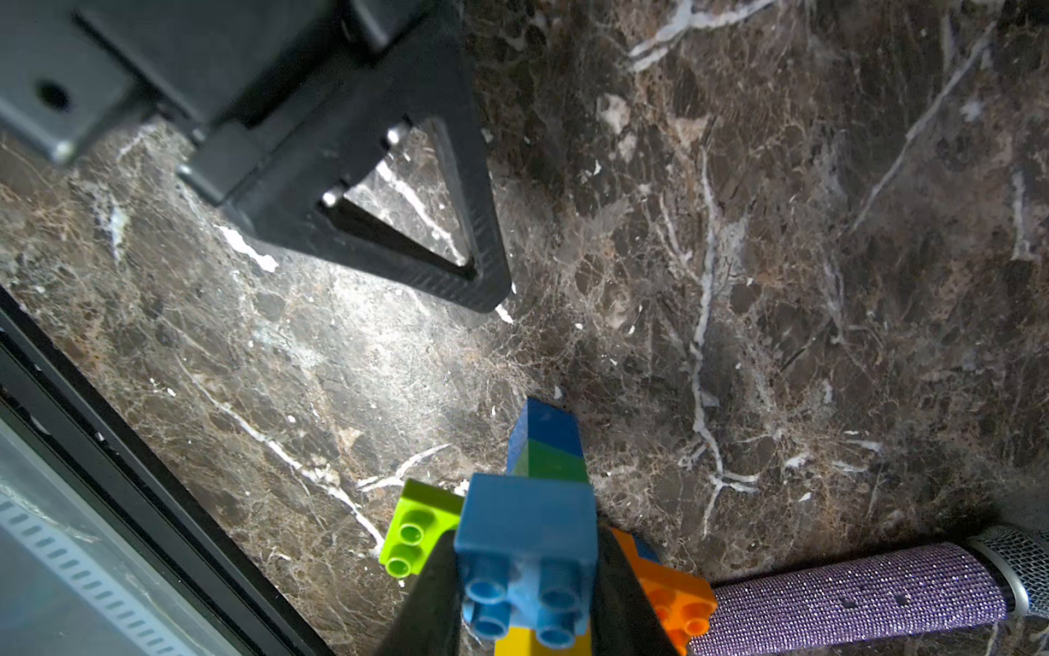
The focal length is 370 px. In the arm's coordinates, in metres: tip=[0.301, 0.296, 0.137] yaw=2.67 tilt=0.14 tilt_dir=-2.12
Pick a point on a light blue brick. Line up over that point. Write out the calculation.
Light blue brick: at (527, 545)
Going straight down, the gripper lands at: (521, 547)
Offset right in the image ≈ 0.001 m
Offset up in the image ≈ 0.013 m
Image right, in the arm's axes = (cos(yaw), sin(yaw)) = (cos(2.67), sin(2.67)) = (-0.891, 0.454)
Image up, in the arm's axes = (-sin(yaw), cos(yaw)) = (-0.454, -0.891)
Move = offset right * image right + offset up * image up = 0.001 * (-0.891, 0.454) + 0.013 * (-0.454, -0.891) = (-0.007, -0.011) m
New position = tip + move = (0.301, 0.296) + (-0.007, -0.011) = (0.294, 0.285) m
Distance to move = sqrt((-0.007)^2 + (-0.011)^2) = 0.013 m
Lined up to begin with (within 0.02 m)? 0.013 < 0.02, so yes
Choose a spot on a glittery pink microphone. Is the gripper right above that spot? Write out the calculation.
Glittery pink microphone: at (851, 591)
Going straight down, the gripper lands at: (521, 547)
Offset right in the image ≈ 0.214 m
Offset up in the image ≈ -0.140 m
Image right, in the arm's axes = (cos(yaw), sin(yaw)) = (cos(2.67), sin(2.67)) = (-0.891, 0.454)
Image up, in the arm's axes = (-sin(yaw), cos(yaw)) = (-0.454, -0.891)
Move = offset right * image right + offset up * image up = 0.214 * (-0.891, 0.454) + (-0.140) * (-0.454, -0.891) = (-0.127, 0.222) m
New position = tip + move = (0.301, 0.296) + (-0.127, 0.222) = (0.174, 0.518) m
Distance to move = sqrt((-0.127)^2 + 0.222^2) = 0.256 m
Lined up (within 0.02 m)? 0.256 >= 0.02, so no
